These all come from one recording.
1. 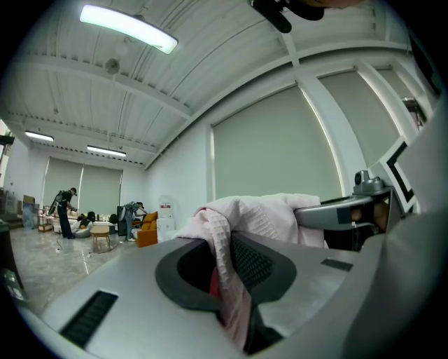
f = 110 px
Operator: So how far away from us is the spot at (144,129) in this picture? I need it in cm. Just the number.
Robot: 210.1
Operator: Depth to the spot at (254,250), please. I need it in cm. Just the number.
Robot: 6.6
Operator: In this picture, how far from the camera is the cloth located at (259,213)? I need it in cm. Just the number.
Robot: 11.5
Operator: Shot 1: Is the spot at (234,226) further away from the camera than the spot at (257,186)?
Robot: no
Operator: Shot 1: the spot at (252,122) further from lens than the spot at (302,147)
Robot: yes
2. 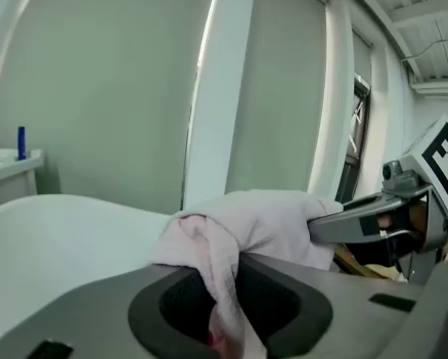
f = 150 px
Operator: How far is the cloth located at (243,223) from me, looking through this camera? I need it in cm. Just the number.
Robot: 10.7
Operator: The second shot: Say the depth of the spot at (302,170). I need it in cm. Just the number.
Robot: 116.1
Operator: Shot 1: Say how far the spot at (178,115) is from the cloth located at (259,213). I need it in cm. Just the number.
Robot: 248.3
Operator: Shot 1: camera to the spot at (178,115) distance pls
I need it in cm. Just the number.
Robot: 191.8
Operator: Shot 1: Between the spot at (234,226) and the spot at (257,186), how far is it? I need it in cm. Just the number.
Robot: 118.7
